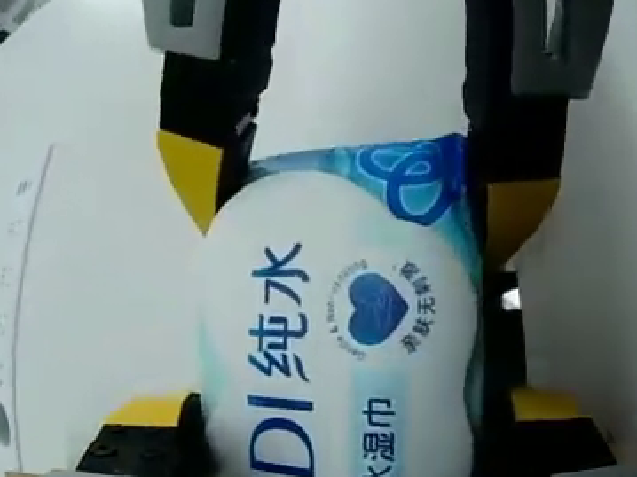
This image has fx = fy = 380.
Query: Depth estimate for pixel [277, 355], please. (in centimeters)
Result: Around 8.8 cm.
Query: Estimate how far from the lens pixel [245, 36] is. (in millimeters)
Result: 80 mm from the camera.
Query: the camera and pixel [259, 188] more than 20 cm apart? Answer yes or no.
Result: No
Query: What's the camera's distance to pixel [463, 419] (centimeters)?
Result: I'd estimate 7.3 cm.
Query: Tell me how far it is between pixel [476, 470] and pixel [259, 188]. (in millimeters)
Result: About 94 mm.
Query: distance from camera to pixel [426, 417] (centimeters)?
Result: Depth: 7.4 cm.
